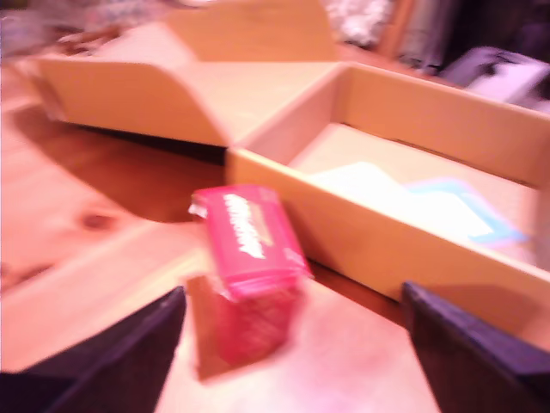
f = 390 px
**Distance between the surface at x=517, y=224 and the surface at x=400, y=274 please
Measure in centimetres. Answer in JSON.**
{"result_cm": 14.9}

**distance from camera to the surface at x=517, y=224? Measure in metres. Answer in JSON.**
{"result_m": 0.319}

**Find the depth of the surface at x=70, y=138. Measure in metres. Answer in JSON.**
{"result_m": 0.369}

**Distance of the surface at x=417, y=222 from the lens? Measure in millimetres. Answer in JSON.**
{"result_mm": 214}

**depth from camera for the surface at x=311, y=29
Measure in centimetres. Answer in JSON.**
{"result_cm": 39.3}

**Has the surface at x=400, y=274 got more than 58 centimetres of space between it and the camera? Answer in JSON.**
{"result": false}

